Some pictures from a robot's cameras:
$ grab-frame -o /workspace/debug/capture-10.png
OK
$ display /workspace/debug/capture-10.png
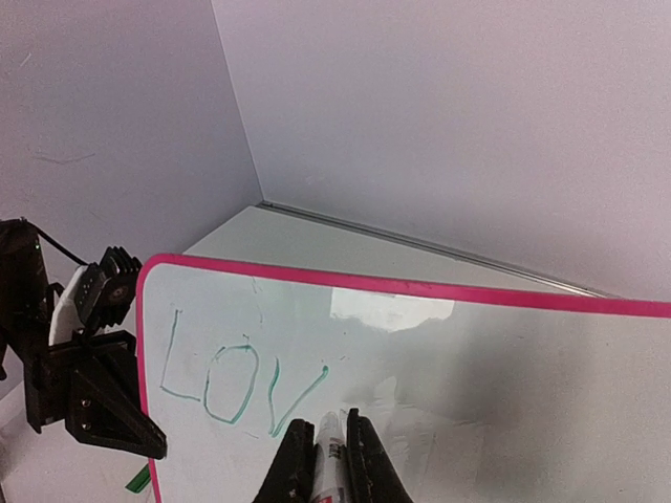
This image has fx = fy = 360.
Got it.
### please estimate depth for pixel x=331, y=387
0.147 m

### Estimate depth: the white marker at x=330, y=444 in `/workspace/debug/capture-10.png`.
0.078 m

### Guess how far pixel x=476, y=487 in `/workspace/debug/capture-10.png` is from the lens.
0.121 m

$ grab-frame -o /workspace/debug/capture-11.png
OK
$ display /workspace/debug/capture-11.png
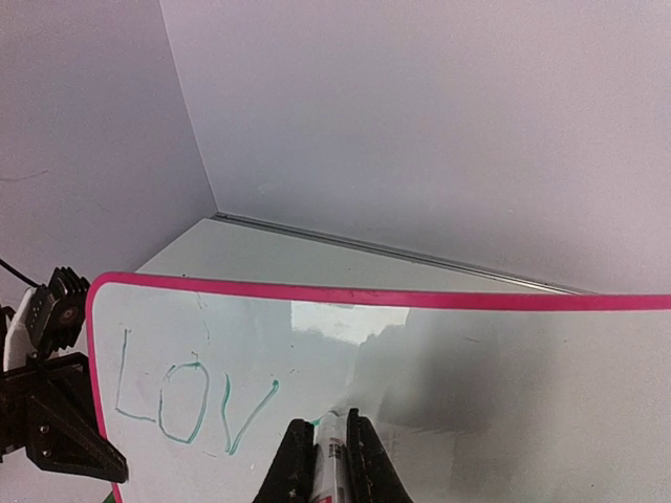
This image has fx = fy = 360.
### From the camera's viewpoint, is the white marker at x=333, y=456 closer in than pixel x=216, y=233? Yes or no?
yes

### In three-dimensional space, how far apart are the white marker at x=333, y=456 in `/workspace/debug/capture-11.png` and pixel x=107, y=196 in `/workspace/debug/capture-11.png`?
0.661 m

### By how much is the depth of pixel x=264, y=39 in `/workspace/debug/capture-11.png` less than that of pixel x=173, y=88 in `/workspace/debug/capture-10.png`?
0.097 m

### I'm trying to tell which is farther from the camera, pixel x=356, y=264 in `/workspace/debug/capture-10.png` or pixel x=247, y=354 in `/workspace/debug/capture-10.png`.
pixel x=356, y=264 in `/workspace/debug/capture-10.png`

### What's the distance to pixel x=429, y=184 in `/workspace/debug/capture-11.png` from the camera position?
0.499 m

